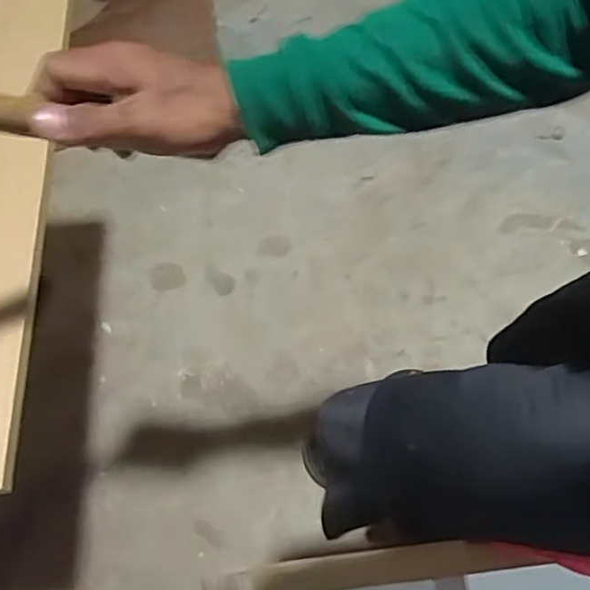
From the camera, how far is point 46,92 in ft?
1.293

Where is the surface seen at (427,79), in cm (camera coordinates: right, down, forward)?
(8.2, -13.3, 37.7)

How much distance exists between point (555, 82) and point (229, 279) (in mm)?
977

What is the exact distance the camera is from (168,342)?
48.71 inches

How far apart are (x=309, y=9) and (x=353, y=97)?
4.903ft

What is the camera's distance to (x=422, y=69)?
37.4cm

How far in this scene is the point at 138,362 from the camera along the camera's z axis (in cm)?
122.0

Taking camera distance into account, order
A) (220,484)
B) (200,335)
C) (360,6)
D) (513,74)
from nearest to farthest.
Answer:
(513,74), (220,484), (200,335), (360,6)

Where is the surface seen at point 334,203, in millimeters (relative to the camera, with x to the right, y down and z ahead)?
(91, -208, 1390)

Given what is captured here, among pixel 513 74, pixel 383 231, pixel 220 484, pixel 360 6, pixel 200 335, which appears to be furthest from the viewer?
pixel 360 6

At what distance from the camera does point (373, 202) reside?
4.566 ft

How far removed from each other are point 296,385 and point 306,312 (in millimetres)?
161

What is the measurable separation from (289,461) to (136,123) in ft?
2.847

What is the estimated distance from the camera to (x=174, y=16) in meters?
1.256

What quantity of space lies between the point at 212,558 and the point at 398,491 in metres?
0.759

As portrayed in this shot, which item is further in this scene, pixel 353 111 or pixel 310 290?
pixel 310 290

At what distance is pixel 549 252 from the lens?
1.349 m

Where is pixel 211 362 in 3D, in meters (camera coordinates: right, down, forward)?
(-0.166, 0.134, 1.235)

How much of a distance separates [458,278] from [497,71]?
98.1 centimetres

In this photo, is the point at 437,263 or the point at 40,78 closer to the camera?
the point at 40,78

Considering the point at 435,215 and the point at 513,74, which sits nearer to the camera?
the point at 513,74

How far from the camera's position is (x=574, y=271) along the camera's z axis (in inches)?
52.61

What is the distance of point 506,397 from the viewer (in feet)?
1.365
